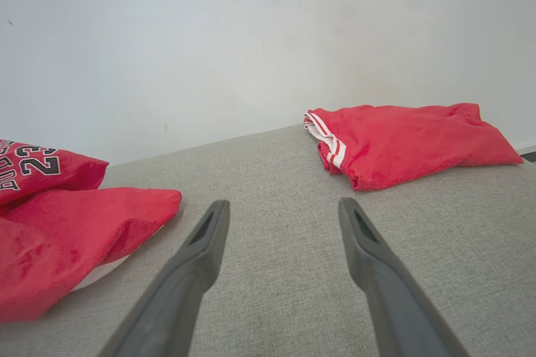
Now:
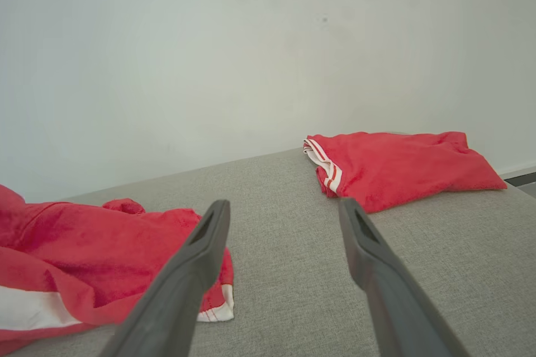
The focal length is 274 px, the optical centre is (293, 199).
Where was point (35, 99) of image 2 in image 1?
[20, 76]
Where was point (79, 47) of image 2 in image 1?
[63, 18]
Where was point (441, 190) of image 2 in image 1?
[453, 165]
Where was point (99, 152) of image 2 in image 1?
[90, 132]
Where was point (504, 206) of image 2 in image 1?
[521, 181]
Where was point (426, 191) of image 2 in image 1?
[437, 166]
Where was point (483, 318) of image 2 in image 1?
[502, 302]
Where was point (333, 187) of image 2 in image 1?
[337, 163]
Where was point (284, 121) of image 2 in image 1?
[283, 96]
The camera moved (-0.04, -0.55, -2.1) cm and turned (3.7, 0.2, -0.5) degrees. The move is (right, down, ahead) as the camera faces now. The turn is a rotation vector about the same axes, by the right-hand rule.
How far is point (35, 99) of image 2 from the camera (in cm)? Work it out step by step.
Same point in image 1: (20, 76)
Lens distortion: too large to triangulate
Depth by eye ≈ 52.2 cm
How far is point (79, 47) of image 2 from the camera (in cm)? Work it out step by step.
Same point in image 1: (63, 18)
Lens distortion: too large to triangulate
Depth by eye ≈ 49.9 cm
